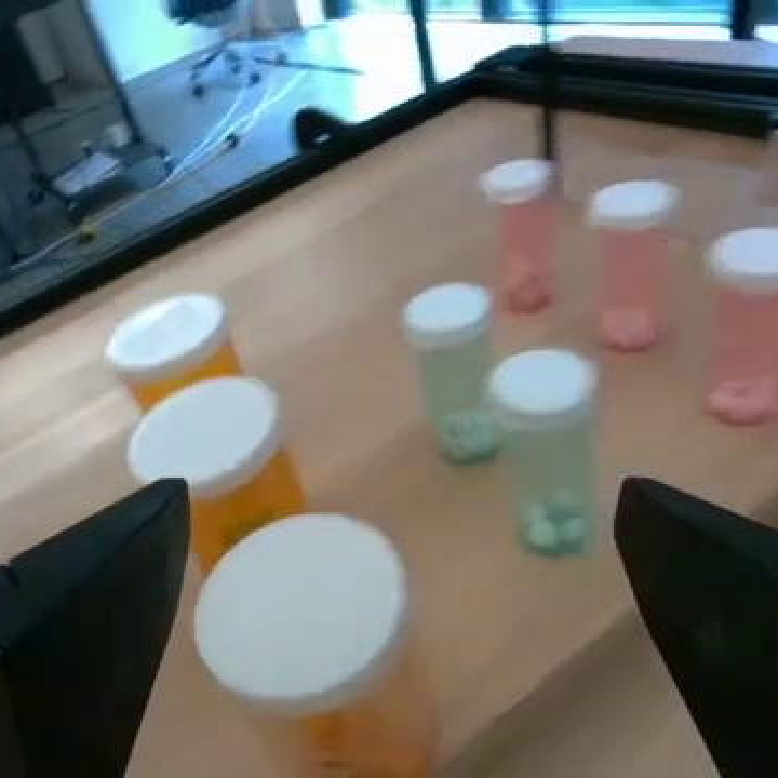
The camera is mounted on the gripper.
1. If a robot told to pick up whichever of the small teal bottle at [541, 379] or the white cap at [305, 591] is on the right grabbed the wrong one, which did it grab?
the white cap
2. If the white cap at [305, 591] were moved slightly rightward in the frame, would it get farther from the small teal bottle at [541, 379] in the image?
no
